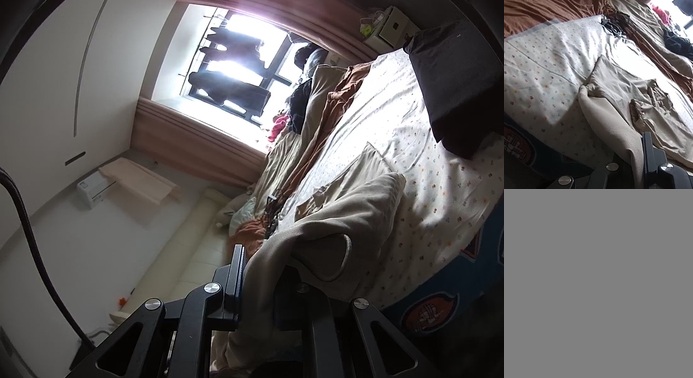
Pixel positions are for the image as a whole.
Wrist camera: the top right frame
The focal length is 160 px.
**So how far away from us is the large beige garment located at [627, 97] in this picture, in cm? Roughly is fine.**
50 cm

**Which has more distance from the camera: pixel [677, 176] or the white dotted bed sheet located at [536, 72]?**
The white dotted bed sheet located at [536, 72]

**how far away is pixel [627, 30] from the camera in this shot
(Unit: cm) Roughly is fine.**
103 cm

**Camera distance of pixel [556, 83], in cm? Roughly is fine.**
36 cm

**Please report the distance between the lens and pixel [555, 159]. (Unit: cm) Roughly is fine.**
38 cm

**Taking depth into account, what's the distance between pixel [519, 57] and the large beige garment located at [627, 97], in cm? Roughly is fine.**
35 cm

